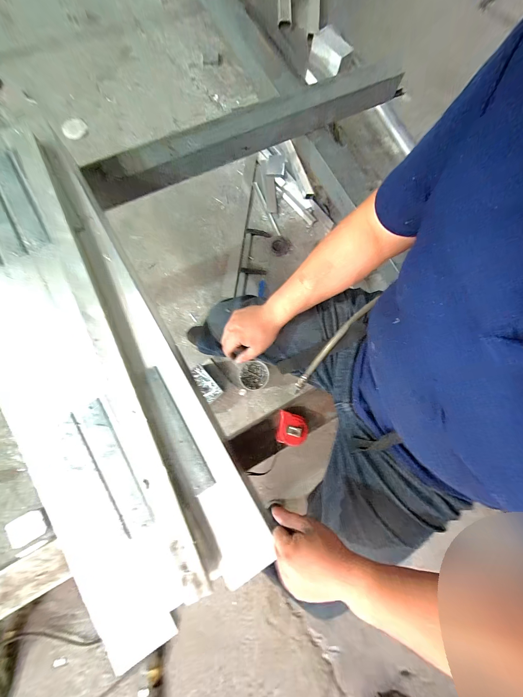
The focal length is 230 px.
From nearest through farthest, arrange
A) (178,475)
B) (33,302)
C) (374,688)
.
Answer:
(178,475) < (33,302) < (374,688)

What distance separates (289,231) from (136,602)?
4.355 feet

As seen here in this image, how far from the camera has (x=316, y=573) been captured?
0.300m

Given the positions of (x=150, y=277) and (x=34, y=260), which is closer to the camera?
(x=34, y=260)

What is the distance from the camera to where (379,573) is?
0.960ft

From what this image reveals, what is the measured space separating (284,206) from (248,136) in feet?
1.664

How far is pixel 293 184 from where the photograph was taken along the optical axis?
118.8cm

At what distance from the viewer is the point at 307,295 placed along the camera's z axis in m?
0.416

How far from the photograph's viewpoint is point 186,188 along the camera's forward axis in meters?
1.102

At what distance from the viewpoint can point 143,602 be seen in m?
0.375

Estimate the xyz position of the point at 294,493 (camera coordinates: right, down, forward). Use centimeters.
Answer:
(13.3, 58.1, 93.6)

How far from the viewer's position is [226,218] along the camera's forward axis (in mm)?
1120

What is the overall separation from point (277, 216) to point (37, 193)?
3.188ft

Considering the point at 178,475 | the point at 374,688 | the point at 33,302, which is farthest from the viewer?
the point at 374,688

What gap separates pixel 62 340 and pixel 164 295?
63.4 centimetres

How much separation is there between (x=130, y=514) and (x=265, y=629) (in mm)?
875

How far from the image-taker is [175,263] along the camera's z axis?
1.067 metres

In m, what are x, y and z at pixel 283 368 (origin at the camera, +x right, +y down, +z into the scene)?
(0.048, 0.044, 0.512)

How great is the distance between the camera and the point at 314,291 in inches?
16.28

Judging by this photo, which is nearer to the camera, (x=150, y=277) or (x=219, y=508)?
(x=219, y=508)

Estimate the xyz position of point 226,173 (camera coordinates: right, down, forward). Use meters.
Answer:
(-0.176, -0.881, 1.173)

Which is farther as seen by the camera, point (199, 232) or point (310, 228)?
point (310, 228)

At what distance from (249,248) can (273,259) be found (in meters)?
0.125
